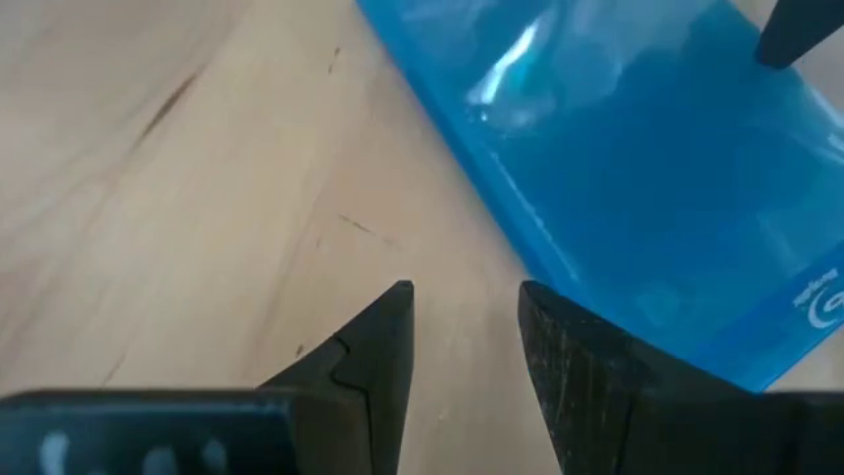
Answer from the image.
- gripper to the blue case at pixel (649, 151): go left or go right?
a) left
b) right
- b
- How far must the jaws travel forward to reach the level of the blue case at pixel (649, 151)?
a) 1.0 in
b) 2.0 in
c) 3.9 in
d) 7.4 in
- b
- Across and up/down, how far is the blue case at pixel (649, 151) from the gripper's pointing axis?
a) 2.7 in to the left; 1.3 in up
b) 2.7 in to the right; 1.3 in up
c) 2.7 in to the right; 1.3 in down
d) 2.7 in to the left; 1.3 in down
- b
